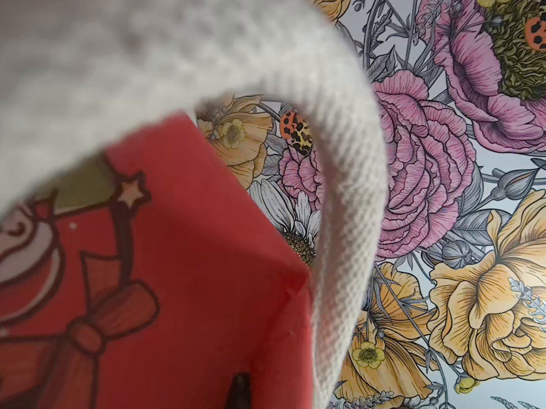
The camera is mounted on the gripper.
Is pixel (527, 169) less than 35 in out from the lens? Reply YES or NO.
YES
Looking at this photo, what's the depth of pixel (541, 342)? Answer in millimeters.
631
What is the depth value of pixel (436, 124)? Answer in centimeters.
62.4
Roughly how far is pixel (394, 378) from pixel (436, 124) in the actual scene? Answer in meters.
0.504
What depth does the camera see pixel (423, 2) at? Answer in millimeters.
602
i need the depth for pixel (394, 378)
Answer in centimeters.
71.3
